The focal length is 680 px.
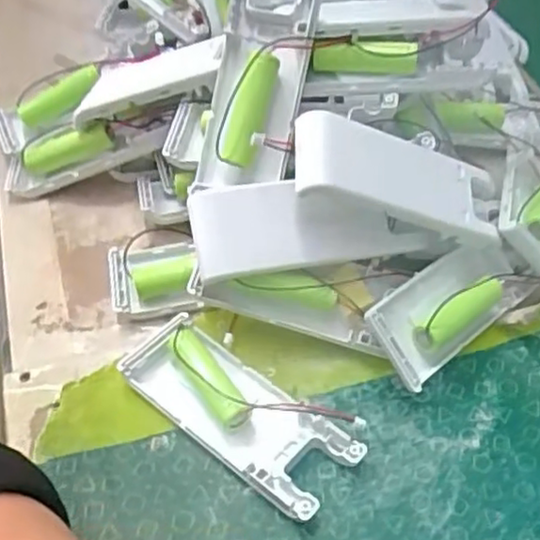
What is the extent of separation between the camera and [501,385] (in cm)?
28.8

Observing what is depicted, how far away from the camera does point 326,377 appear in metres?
0.299

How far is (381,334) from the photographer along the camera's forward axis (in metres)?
0.272

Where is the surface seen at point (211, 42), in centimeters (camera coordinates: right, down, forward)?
(-2.8, -11.5, 35.8)

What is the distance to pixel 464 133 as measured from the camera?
1.262 feet

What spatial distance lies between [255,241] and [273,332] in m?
0.044

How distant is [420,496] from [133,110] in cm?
23.2

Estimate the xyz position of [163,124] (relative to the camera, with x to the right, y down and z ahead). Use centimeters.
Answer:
(-5.3, -7.4, 36.2)

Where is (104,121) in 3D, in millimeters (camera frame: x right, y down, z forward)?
(-84, -76, 371)

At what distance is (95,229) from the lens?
0.372 m

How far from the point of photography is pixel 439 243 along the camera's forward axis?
302 millimetres

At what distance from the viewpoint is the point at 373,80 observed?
0.319 meters

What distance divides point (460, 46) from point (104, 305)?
213mm

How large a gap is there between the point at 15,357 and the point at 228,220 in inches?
4.46

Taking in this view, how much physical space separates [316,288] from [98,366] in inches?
4.02

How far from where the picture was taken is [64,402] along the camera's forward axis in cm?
29.5

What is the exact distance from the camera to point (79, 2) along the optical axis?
0.549 meters
